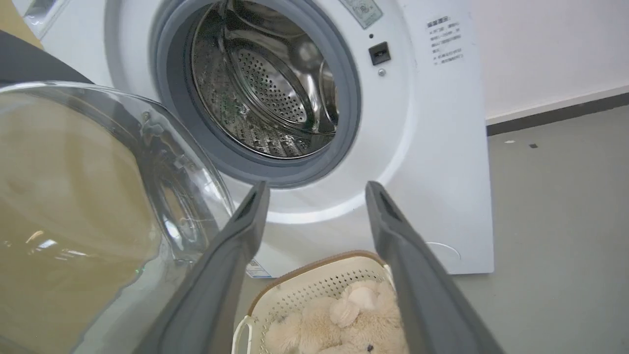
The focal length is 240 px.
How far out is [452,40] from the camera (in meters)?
0.240

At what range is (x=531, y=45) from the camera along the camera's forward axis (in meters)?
0.618

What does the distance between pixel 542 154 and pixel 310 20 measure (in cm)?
78.0

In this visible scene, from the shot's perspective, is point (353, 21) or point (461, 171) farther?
point (461, 171)

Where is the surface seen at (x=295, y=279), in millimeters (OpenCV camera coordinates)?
(-38, 217, 510)

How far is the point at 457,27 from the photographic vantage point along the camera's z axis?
0.232 m

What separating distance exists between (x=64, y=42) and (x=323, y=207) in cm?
52.2

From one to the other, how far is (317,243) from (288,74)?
48.2 cm

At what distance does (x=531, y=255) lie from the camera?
48.0 cm

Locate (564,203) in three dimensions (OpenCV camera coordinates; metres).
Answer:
(0.584, 0.061, 0.530)

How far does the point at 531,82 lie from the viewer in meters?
0.669

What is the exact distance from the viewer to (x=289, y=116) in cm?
77.5

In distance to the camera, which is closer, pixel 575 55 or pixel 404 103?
pixel 404 103

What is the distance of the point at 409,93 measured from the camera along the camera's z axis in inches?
11.76

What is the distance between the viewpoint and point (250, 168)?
48.1cm

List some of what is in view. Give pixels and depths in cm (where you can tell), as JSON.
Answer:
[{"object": "basket", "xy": [304, 290], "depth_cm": 51.5}, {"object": "grey rubber ring", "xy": [351, 113]}, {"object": "washing machine", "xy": [432, 147], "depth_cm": 31.9}, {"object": "beige plush toy", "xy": [314, 329], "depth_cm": 42.3}]

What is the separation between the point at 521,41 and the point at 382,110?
625 millimetres

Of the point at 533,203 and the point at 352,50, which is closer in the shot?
the point at 352,50
